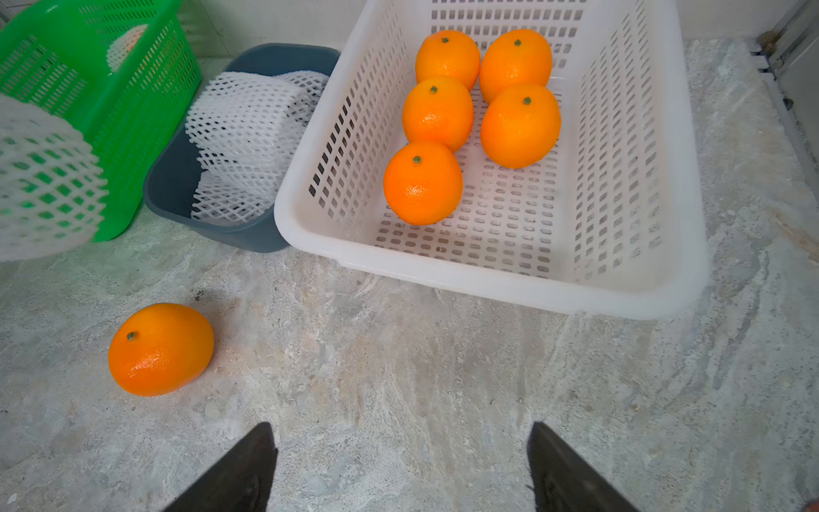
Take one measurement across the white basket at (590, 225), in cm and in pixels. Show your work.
True size ≈ 27.1 cm
Opposite edges: (293, 159), (695, 159)
Apparent size = 695 − 293 = 402 px
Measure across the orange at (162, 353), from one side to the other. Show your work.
True size ≈ 7.2 cm
Opposite edges: (138, 311), (182, 386)
Apparent size = √((182 − 138)² + (386 − 311)²) = 87 px
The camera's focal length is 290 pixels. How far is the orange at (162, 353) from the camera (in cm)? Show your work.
Distance from the camera = focal length × true size / apparent size = 290 × 7.2 / 87 = 24.0 cm
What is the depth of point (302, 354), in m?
0.275
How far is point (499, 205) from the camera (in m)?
0.300
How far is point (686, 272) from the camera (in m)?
0.157
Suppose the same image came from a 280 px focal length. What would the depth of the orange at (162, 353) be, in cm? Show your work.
Distance from the camera = focal length × true size / apparent size = 280 × 7.2 / 87 = 23.2 cm
